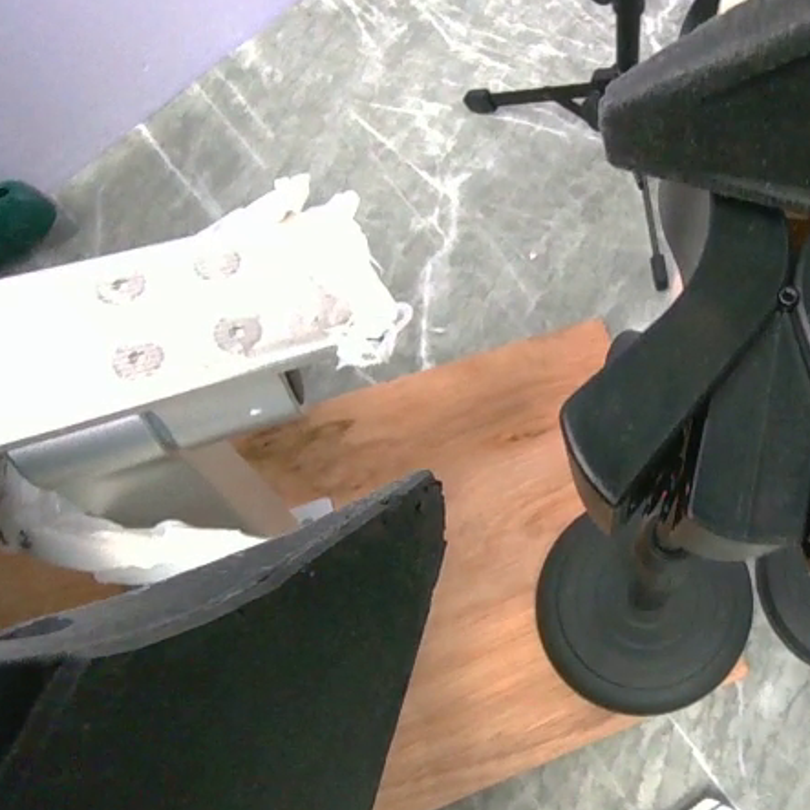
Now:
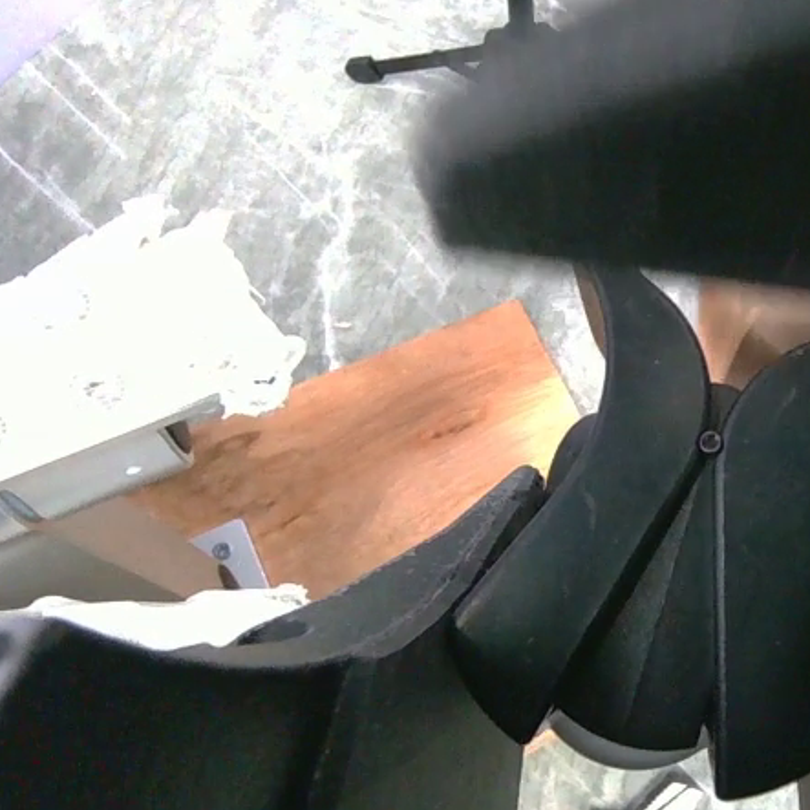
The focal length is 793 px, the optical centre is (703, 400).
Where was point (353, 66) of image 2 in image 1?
[471, 98]
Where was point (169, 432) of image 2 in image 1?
[288, 378]
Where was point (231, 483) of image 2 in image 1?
[323, 465]
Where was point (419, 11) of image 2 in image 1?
[535, 52]
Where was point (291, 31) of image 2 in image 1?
[419, 65]
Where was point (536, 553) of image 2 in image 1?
moved
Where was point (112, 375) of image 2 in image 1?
[251, 322]
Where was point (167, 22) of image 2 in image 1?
[314, 52]
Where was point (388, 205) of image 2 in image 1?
[489, 224]
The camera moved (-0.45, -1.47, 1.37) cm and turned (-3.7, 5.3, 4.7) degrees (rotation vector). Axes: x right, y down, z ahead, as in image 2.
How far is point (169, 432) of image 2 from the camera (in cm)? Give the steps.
Same point in image 1: (288, 378)
Lens distortion: small
Corrected for the turn = (288, 378) rotated by (3.7, -5.3, -4.7) degrees = (186, 363)
Shift in y = 363 − 432 = -69 px
Pixels from centre = 363 − 400 = -37 px
Depth = (focal length × move down − pixels from centre × move ahead) / shift = (793 × (-1.47) − (-37) × 1.37) / (-69) = (-1165.71 − (-50.69)) / (-69) = -1115.02 / (-69) = 16.2 cm
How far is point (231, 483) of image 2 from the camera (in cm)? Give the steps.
Same point in image 1: (323, 465)
Lens distortion: small
Corrected for the turn = (323, 465) rotated by (3.7, -5.3, -4.7) degrees = (235, 451)
Shift in y = 451 − 483 = -32 px
Pixels from centre = 451 − 400 = 51 px
Depth = (focal length × move down − pixels from centre × move ahead) / shift = (793 × (-1.47) − 51 × 1.37) / (-32) = (-1165.71 − 69.87) / (-32) = -1235.58 / (-32) = 38.6 cm
